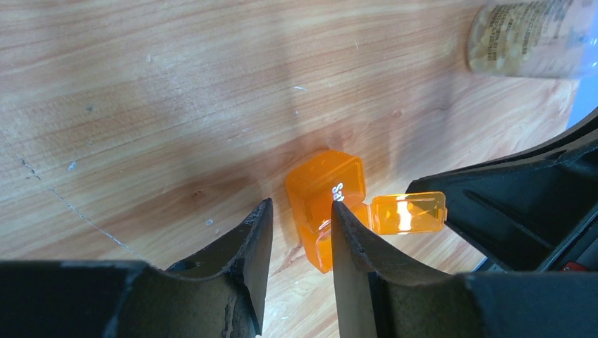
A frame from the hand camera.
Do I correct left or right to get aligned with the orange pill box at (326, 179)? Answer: Going by the photo, right.
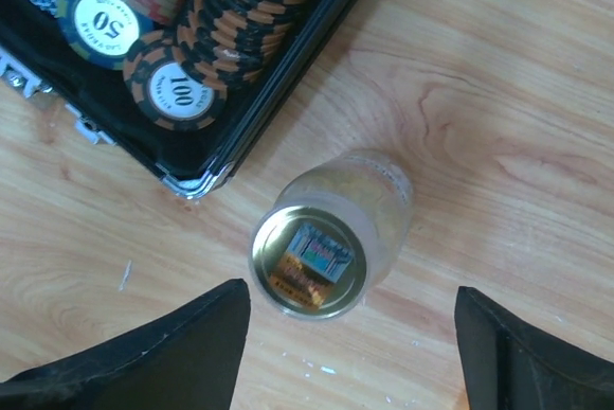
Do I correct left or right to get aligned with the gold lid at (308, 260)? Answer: Going by the photo, left.
